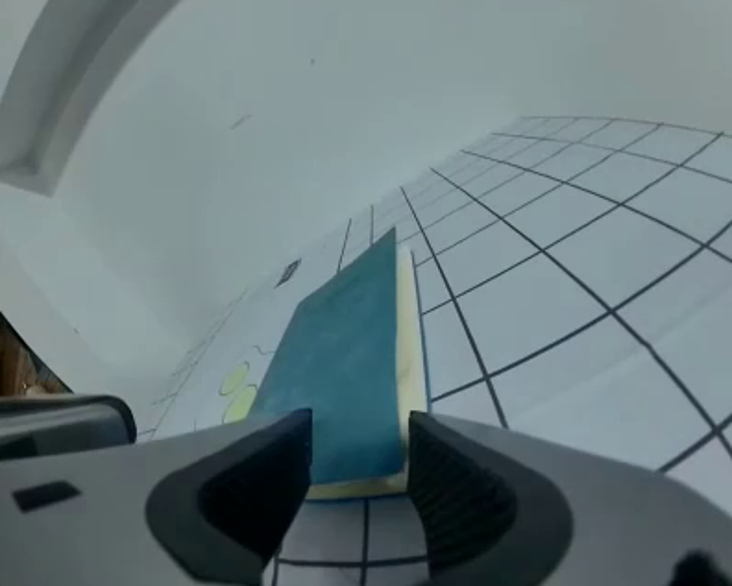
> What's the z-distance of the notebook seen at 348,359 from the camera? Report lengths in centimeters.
It's about 15.6 centimeters away.
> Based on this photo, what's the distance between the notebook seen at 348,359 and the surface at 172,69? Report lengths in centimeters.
64.0 centimeters or so.
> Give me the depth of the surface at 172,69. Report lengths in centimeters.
The camera is 38.3 centimeters from the surface at 172,69.
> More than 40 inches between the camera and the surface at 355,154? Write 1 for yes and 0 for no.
0
